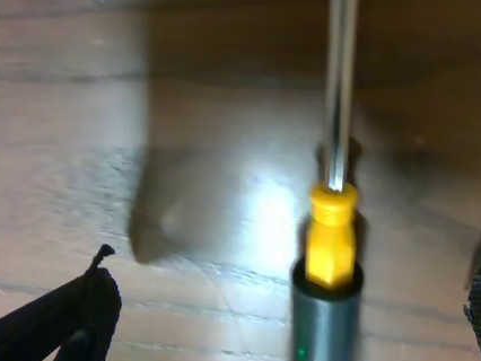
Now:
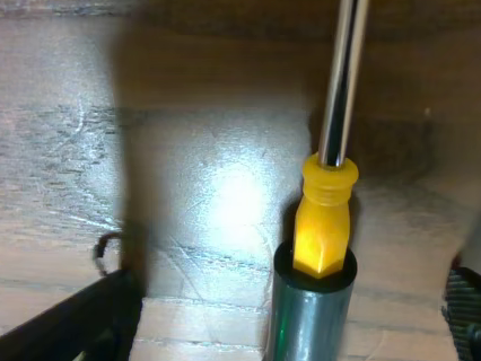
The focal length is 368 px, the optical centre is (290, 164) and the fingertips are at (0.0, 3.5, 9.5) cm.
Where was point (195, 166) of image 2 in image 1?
[224, 195]
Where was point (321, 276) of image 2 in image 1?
[332, 288]
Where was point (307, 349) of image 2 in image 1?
[324, 356]
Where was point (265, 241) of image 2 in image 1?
[285, 258]
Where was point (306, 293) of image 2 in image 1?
[318, 301]
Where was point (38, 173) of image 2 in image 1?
[98, 202]
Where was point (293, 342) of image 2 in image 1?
[311, 350]
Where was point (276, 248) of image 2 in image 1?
[294, 264]
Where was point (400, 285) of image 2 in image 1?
[411, 299]
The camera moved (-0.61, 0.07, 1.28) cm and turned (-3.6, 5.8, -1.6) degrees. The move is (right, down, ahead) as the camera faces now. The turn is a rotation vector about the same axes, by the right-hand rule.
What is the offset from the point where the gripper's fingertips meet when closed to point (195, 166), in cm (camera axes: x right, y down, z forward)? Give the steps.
Match in image 1: (224, 195)
Lens distortion: small
Corrected for the turn = (224, 195) rotated by (3.6, -5.8, 1.6) degrees = (184, 170)
Disparity in x = 184 - 195 = -11 px
Pixels from centre = 184 - 290 = -106 px
Depth = (focal length * move right - pixels from centre * move ahead) / disparity = (368 * (-0.61) - (-106) * 1.28) / (-11) = (-224.48 - (-135.68)) / (-11) = -88.8 / (-11) = 8.1 cm
Right of the camera = (x - centre x) * depth / focal length = (195 - 290) * 8.1 / 368 = -2.1 cm
Down from the camera = (y - centre y) * depth / focal length = (166 - 164) * 8.1 / 368 = 0.0 cm
From the fingertips = (right, down, depth) - fingertips = (-2.1, 0.0, 8.1) - (0.0, 3.5, 9.5) = (-2.1, -3.5, -1.4) cm
Between the fingers? no
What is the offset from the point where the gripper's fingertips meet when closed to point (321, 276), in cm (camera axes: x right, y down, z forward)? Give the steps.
Match in image 1: (332, 288)
Lens distortion: small
Corrected for the turn = (332, 288) rotated by (3.6, -5.8, 1.6) degrees = (291, 263)
Disparity in x = 291 - 321 = -30 px
Pixels from centre = 291 - 290 = 1 px
Depth = (focal length * move right - pixels from centre * move ahead) / disparity = (368 * (-0.61) - 1 * 1.28) / (-30) = (-224.48 - 1.28) / (-30) = -225.76 / (-30) = 7.5 cm
Right of the camera = (x - centre x) * depth / focal length = (321 - 290) * 7.5 / 368 = 0.6 cm
Down from the camera = (y - centre y) * depth / focal length = (276 - 164) * 7.5 / 368 = 2.3 cm
From the fingertips = (right, down, depth) - fingertips = (0.6, 2.3, 7.5) - (0.0, 3.5, 9.5) = (0.6, -1.2, -2.0) cm
Between the fingers? no
